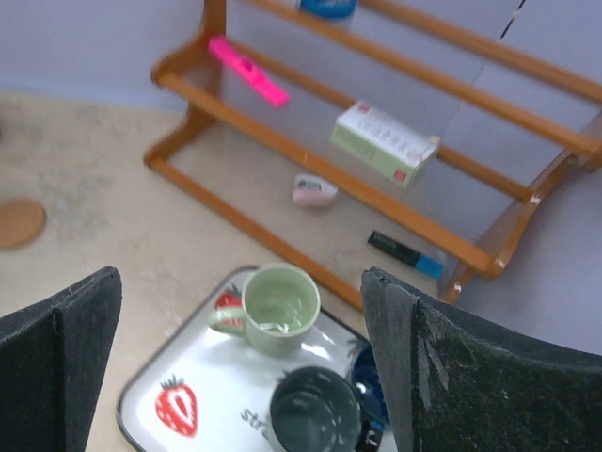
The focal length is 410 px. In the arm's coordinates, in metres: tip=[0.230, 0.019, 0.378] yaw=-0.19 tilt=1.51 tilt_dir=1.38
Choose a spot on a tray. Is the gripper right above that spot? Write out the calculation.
Tray: pixel (225, 376)
Going straight down, the gripper lands at: (239, 439)
Offset right in the image ≈ -0.017 m
Offset up in the image ≈ 0.069 m
Image right, in the arm's axes = (cos(yaw), sin(yaw)) = (cos(-0.19), sin(-0.19)) = (0.982, -0.189)
Image up, in the arm's axes = (-sin(yaw), cos(yaw)) = (0.189, 0.982)
Move = offset right × image right + offset up × image up = -0.017 × (0.982, -0.189) + 0.069 × (0.189, 0.982) = (-0.004, 0.071) m
New position = tip + move = (0.230, 0.019) + (-0.004, 0.071) = (0.226, 0.090) m
Distance to move = √((-0.004)² + 0.071²) = 0.071 m
Lined up (within 0.02 m)? 0.071 ≥ 0.02, so no
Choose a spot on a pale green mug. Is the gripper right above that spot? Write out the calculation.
Pale green mug: pixel (277, 311)
Going straight down, the gripper lands at: (239, 439)
Offset right in the image ≈ 0.048 m
Offset up in the image ≈ 0.152 m
Image right, in the arm's axes = (cos(yaw), sin(yaw)) = (cos(-0.19), sin(-0.19)) = (0.982, -0.189)
Image up, in the arm's axes = (-sin(yaw), cos(yaw)) = (0.189, 0.982)
Move = offset right × image right + offset up × image up = 0.048 × (0.982, -0.189) + 0.152 × (0.189, 0.982) = (0.076, 0.140) m
New position = tip + move = (0.230, 0.019) + (0.076, 0.140) = (0.306, 0.159) m
Distance to move = √(0.076² + 0.140²) = 0.159 m
Lined up (within 0.02 m)? 0.159 ≥ 0.02, so no
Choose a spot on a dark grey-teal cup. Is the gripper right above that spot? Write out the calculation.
Dark grey-teal cup: pixel (313, 409)
Going straight down, the gripper lands at: (239, 439)
Offset right in the image ≈ 0.085 m
Offset up in the image ≈ 0.031 m
Image right, in the arm's axes = (cos(yaw), sin(yaw)) = (cos(-0.19), sin(-0.19)) = (0.982, -0.189)
Image up, in the arm's axes = (-sin(yaw), cos(yaw)) = (0.189, 0.982)
Move = offset right × image right + offset up × image up = 0.085 × (0.982, -0.189) + 0.031 × (0.189, 0.982) = (0.089, 0.014) m
New position = tip + move = (0.230, 0.019) + (0.089, 0.014) = (0.319, 0.033) m
Distance to move = √(0.089² + 0.014²) = 0.090 m
Lined up (within 0.02 m)? 0.090 ≥ 0.02, so no
